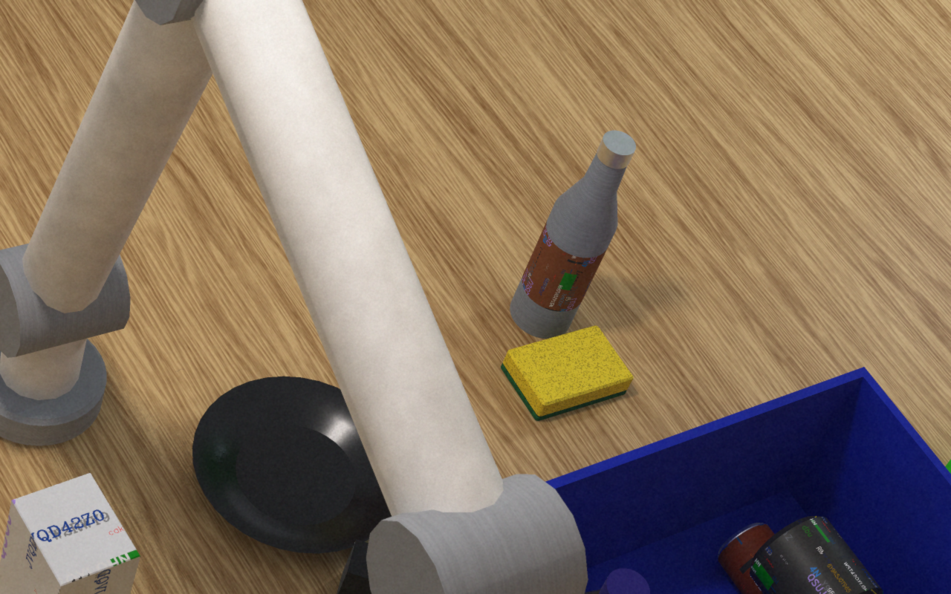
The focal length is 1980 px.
Operator: Tell me the distance from the viewpoint to pixel 348,87. Answer in m. Digits only.
Robot: 2.00
Operator: The sponge near 566,373 — depth in m? Digits only.
Robot: 1.79
Operator: Estimate the camera's range to the plate near 288,465. Answer in m. Digits only.
Robot: 1.66
Operator: What's the camera depth reading for pixel 319,469 in m? Digits only.
Robot: 1.67
Operator: Could you estimate how far pixel 584,461 is from the camera in m? Digits only.
Robot: 1.76
